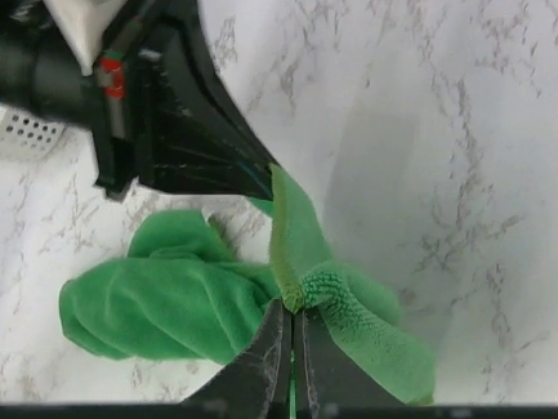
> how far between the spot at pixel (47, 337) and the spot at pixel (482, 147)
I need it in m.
about 0.446 m
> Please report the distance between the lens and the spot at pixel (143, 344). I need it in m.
about 0.422 m
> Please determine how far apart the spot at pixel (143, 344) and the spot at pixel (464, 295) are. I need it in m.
about 0.261 m
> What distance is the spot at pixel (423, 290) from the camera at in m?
about 0.355 m
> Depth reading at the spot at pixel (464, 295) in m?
about 0.342 m
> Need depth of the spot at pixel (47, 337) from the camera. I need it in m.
about 0.511 m
